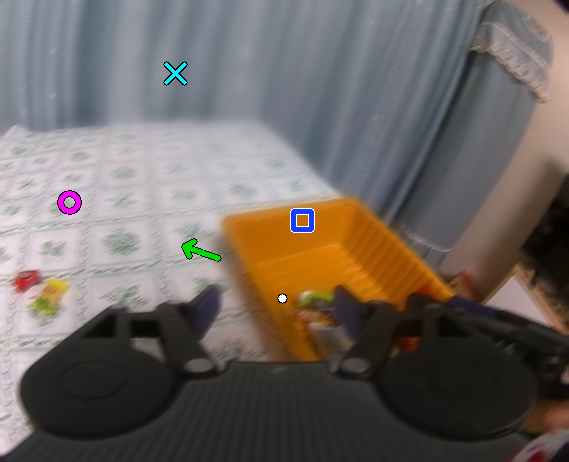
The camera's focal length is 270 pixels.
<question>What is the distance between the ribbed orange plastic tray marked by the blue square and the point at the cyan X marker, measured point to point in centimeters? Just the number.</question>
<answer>56.7</answer>
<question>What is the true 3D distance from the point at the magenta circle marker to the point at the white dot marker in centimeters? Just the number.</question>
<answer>34.5</answer>
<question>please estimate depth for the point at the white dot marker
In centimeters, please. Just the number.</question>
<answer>29.4</answer>
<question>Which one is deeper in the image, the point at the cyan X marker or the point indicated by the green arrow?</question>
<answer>point at the cyan X marker</answer>
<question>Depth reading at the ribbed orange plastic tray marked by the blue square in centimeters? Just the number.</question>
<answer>33.8</answer>
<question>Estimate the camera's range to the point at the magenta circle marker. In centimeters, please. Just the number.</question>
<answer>31.4</answer>
